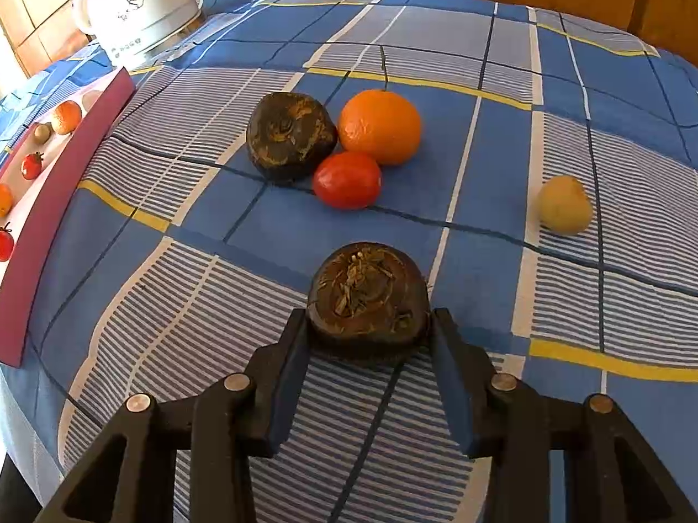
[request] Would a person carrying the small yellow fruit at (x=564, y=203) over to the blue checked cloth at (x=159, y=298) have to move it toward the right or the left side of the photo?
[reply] left
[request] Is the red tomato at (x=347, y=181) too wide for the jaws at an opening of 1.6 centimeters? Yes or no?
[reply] yes
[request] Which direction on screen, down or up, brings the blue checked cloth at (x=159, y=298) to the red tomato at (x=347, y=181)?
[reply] up
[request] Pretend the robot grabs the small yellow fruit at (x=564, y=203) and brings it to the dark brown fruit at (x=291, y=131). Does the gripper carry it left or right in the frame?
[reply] left
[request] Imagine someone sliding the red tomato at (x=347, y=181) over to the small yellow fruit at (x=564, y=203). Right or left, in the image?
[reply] right
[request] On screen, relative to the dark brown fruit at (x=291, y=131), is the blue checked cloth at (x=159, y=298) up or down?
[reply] down
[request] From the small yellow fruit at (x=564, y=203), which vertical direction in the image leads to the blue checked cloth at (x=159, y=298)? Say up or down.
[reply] down
